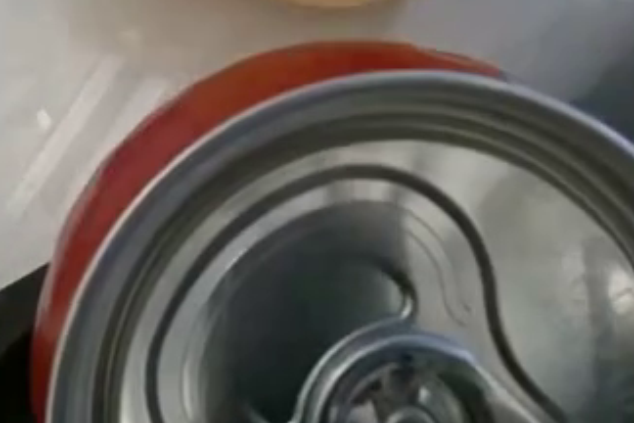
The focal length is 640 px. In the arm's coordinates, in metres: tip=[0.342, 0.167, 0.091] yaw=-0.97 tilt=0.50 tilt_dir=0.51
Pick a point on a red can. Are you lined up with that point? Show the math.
Red can: pixel (384, 290)
Going straight down, the gripper lands at: (289, 271)
Error right in the image: about 0.003 m
Error up in the image: about -0.001 m
Image right, in the arm's axes = (cos(yaw), sin(yaw)) = (cos(-0.97), sin(-0.97)) = (0.565, -0.825)
Image up, in the arm's axes = (-sin(yaw), cos(yaw)) = (0.825, 0.565)
Move = error right * image right + error up * image up = 0.003 * (0.565, -0.825) + (-0.001) * (0.825, 0.565) = (0.001, -0.003) m
Goal = tip + move = (0.342, 0.167) + (0.001, -0.003) = (0.343, 0.164) m
Distance to move = sqrt(0.001^2 + (-0.003)^2) = 0.003 m
Lined up (within 0.02 m)? 0.003 < 0.02, so yes
